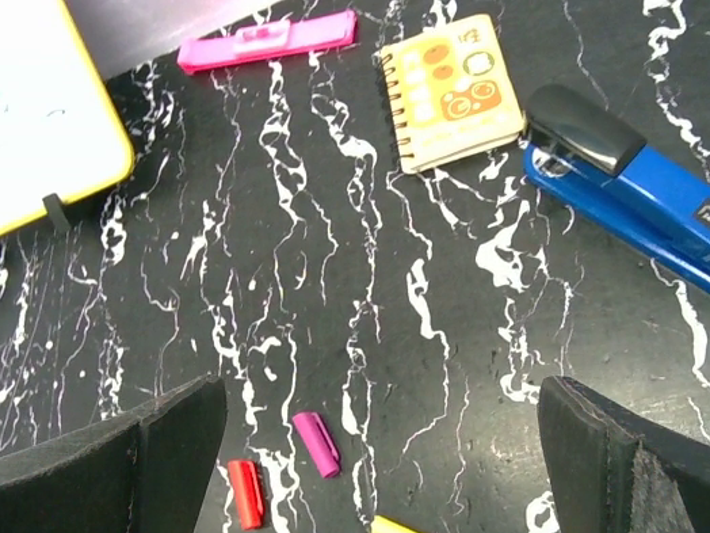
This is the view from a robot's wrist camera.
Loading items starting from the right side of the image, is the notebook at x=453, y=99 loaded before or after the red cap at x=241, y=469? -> before
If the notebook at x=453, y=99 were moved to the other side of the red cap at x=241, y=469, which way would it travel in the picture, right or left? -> left
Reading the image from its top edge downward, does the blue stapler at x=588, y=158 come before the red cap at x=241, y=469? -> yes
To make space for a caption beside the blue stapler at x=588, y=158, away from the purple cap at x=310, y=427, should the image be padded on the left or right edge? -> right
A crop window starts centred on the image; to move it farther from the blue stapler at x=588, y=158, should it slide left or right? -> left
